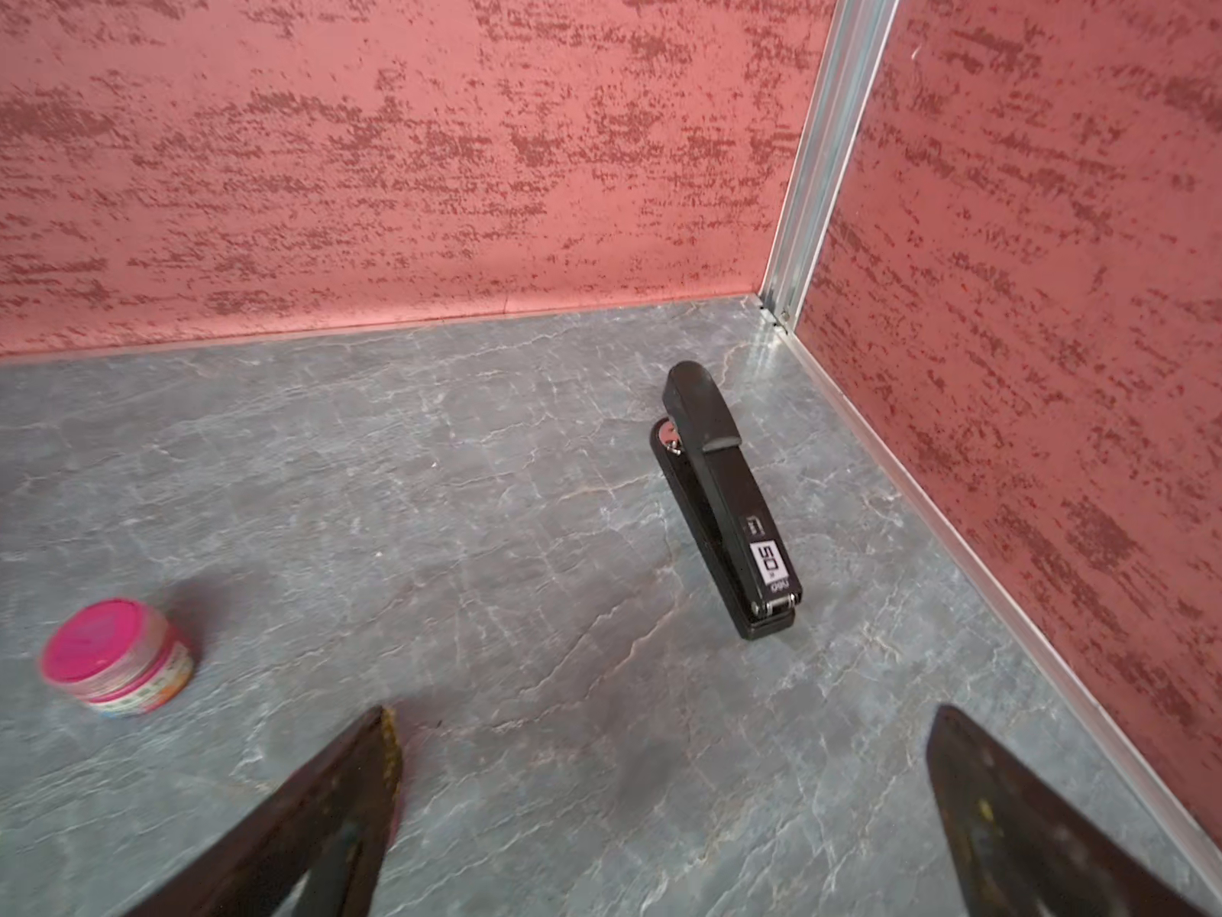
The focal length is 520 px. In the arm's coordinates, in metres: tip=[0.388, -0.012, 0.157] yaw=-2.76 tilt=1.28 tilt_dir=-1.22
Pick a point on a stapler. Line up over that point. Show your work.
Stapler: at (727, 509)
Going straight down, the gripper lands at: (632, 890)
Gap right in the picture ≈ 0.040 m
Gap up in the picture ≈ 0.140 m
Picture right, in the arm's axes = (cos(yaw), sin(yaw)) = (cos(-2.76), sin(-2.76)) = (-0.928, -0.372)
Picture up, in the arm's axes = (-sin(yaw), cos(yaw)) = (0.372, -0.928)
Move = gap right · picture right + gap up · picture up = 0.040 · (-0.928, -0.372) + 0.140 · (0.372, -0.928) = (0.015, -0.145) m
Goal = tip + move = (0.388, -0.012) + (0.015, -0.145) = (0.403, -0.157) m
Length of the move = √(0.015² + (-0.145)²) = 0.146 m
Already lined up (within 0.02 m)? 0.146 ≥ 0.02, so no
